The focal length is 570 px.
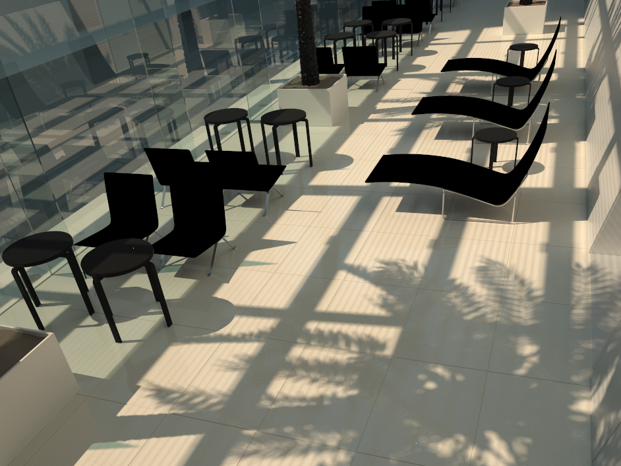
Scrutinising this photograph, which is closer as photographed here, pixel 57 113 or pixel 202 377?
pixel 202 377

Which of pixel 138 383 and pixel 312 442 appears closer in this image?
pixel 312 442

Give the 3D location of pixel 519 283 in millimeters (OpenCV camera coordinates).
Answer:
(2131, 513, 5815)

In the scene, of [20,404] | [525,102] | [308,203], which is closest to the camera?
[20,404]

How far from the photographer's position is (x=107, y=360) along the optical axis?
212 inches

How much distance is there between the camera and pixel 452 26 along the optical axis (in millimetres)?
17718

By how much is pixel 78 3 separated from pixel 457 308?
563 cm

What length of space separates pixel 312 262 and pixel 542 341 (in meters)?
2.68

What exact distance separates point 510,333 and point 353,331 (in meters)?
1.43

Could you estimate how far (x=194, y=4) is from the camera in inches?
379

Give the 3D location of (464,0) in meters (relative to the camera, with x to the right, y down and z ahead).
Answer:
(5.32, -7.86, 21.41)

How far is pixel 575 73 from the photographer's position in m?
12.3

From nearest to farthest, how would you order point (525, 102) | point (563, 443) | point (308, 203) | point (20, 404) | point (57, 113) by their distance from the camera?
1. point (563, 443)
2. point (20, 404)
3. point (57, 113)
4. point (308, 203)
5. point (525, 102)

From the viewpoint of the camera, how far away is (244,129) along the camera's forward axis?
442 inches

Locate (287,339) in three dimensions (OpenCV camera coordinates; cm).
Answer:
(-22, 100, 538)

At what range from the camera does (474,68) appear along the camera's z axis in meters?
11.5

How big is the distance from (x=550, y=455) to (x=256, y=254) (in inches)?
160

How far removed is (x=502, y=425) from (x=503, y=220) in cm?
342

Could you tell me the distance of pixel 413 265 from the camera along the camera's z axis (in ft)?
20.8

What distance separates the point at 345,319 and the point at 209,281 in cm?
175

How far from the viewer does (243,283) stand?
20.8ft

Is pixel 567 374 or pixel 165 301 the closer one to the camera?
pixel 567 374

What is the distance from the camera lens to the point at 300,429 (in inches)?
170
